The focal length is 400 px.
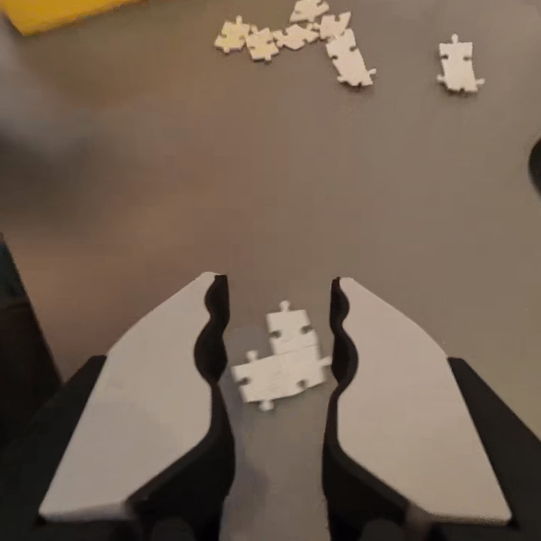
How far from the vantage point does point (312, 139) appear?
0.338 m

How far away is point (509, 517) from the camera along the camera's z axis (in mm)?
57

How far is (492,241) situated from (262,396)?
7.79 inches

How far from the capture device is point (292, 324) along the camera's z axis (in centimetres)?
26.4

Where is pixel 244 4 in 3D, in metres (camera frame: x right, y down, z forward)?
(-0.023, -0.246, 0.411)

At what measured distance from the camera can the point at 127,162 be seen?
33.4cm

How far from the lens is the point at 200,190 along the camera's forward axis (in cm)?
32.0

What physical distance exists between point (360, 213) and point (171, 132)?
16.8 cm

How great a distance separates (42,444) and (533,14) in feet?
1.649

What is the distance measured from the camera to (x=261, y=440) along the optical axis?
0.773 feet

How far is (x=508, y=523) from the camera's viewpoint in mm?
56

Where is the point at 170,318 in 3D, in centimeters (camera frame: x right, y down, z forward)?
(-2.6, 1.3, 10.3)

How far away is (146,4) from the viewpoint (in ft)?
1.362

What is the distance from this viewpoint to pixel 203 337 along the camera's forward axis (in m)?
0.097

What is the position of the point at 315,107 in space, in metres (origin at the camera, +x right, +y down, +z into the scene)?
(0.038, -0.133, 0.353)
